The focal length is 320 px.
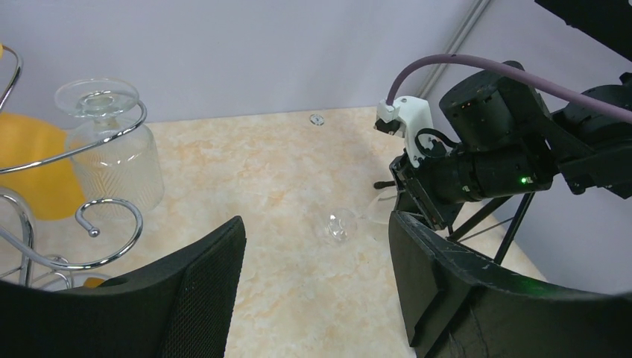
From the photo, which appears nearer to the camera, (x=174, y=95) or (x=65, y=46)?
(x=65, y=46)

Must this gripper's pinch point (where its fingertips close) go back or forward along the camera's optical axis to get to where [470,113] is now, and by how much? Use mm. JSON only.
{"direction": "forward", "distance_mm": 121}

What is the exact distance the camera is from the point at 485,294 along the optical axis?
0.065m

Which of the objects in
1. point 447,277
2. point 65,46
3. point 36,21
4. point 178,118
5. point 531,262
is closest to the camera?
point 447,277

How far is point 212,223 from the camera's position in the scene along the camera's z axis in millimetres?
584

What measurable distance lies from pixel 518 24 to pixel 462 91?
67.5 cm

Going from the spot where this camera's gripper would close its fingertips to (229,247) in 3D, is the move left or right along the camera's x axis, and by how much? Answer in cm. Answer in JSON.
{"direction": "left", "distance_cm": 3.4}

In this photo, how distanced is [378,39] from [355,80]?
0.119 m

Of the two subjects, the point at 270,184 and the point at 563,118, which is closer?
the point at 563,118

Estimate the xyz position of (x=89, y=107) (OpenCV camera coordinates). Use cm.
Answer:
(-17.6, -5.4, 24.1)

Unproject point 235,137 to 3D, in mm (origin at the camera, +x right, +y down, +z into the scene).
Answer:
(-196, -94, 735)

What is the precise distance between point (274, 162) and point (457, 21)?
637 millimetres

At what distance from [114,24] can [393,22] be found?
590 mm

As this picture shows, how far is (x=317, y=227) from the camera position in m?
0.650

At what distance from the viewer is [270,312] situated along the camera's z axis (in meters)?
0.517

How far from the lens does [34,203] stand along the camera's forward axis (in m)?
0.322

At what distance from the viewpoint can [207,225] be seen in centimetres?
57.4

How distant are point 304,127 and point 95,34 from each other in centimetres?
46.4

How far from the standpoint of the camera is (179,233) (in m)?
0.554

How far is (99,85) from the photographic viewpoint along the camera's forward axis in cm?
25.5

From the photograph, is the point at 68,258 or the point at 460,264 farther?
the point at 68,258

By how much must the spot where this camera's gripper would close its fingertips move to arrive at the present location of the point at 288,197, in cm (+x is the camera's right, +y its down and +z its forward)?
(-6.9, 1.9, 52.6)

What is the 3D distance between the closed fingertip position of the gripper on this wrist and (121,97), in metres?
0.208

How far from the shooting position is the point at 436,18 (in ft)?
2.727

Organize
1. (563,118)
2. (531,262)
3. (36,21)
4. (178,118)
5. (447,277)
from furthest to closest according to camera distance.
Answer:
(531,262)
(178,118)
(36,21)
(563,118)
(447,277)

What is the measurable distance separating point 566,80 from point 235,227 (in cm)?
85.5

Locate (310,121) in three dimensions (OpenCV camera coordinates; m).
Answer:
(-0.029, -0.153, 0.855)
